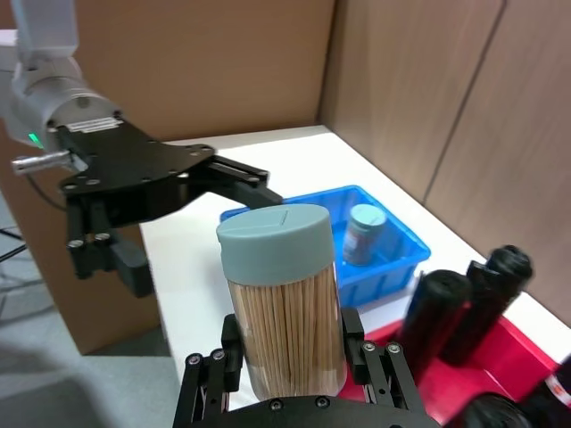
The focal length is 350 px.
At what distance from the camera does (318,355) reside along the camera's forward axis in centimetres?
13.7

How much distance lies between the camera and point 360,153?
81.0 cm

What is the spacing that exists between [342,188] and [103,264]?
0.449 metres

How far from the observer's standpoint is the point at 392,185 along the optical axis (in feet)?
2.373

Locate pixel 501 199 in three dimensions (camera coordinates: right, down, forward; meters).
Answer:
(0.330, -0.023, 0.528)

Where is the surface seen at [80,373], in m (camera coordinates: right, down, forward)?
(-0.571, 0.446, 0.977)

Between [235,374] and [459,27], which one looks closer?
[235,374]

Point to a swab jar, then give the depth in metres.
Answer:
(284,294), 0.128 metres

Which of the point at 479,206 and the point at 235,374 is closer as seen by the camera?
the point at 235,374

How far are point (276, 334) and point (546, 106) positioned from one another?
501 mm

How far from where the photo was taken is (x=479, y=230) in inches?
22.57

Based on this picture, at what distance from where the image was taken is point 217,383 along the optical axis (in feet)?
0.430

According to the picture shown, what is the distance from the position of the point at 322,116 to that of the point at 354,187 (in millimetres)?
411

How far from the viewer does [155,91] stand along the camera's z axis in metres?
0.705

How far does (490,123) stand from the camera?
0.521 metres

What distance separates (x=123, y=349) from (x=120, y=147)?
3.304 ft

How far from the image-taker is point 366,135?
780 mm

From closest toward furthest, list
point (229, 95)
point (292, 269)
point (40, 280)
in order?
point (292, 269) → point (229, 95) → point (40, 280)
